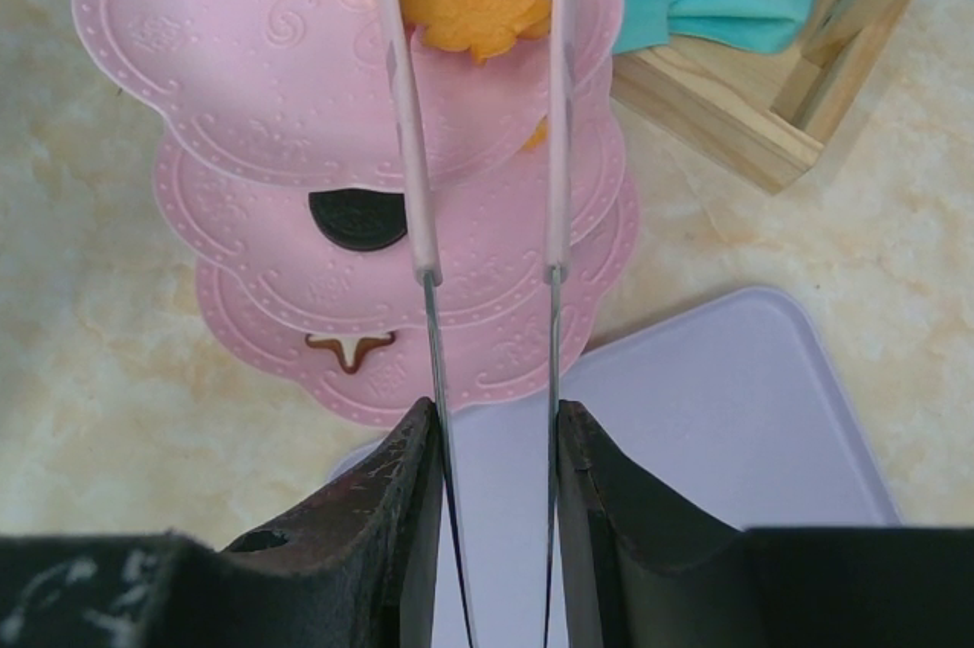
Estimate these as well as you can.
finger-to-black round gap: 15.5 centimeters
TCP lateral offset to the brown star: left by 9.4 centimeters
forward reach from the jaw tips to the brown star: 14.4 centimeters
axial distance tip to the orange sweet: 9.5 centimeters
